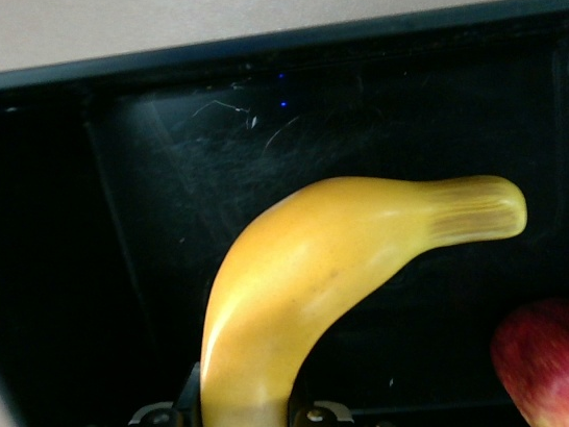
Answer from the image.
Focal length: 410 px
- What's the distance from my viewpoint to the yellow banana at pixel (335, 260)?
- 4.2 inches, roughly.
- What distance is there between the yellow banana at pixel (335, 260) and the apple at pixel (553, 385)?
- Best guess: 5.9 inches.
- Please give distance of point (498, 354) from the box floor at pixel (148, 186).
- 8.4 inches or so.
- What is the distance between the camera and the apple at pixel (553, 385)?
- Somewhere near 7.2 inches.
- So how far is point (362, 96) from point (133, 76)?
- I get 4.4 inches.
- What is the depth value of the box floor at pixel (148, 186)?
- That's 8.4 inches.
